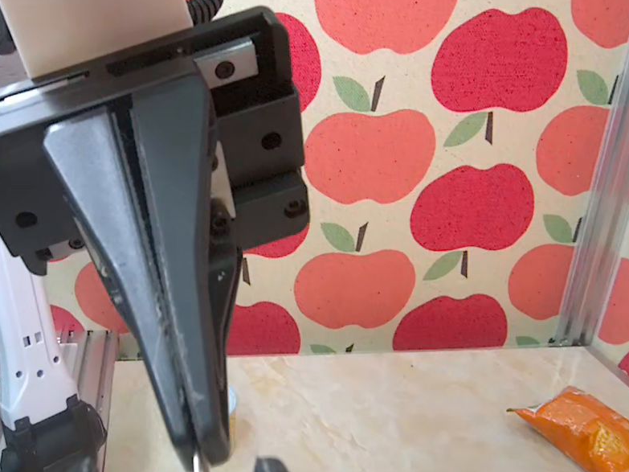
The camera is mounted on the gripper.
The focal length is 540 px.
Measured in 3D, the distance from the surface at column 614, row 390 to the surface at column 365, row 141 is 454 millimeters.
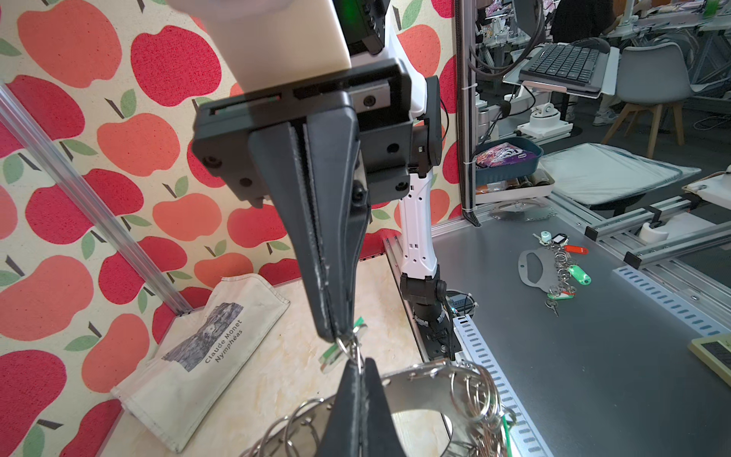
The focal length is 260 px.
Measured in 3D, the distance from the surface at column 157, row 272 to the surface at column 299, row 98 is 945 millimeters.
